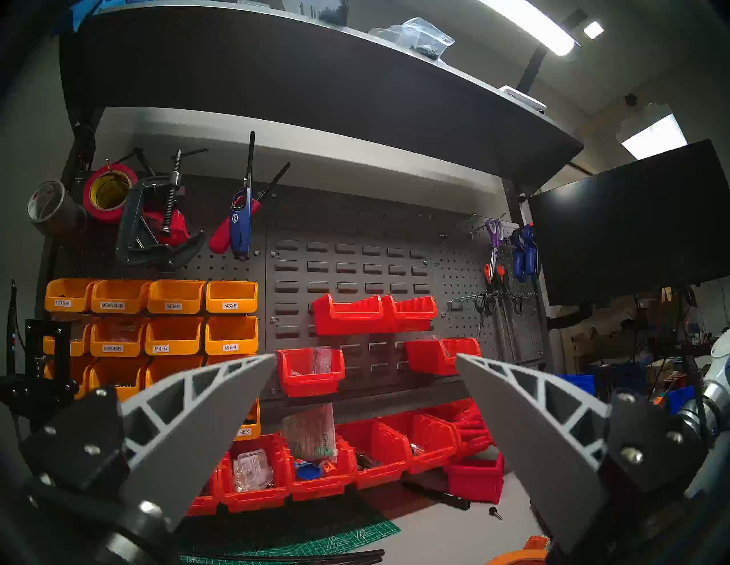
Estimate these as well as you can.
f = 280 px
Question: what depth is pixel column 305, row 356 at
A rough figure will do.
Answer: It's about 57 centimeters away.

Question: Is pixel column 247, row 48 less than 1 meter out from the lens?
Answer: Yes

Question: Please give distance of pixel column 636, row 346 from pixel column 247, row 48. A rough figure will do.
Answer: Around 188 centimeters, point to point.

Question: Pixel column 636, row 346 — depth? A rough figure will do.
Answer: Close to 113 centimeters.

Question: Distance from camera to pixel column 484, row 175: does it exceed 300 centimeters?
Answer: No

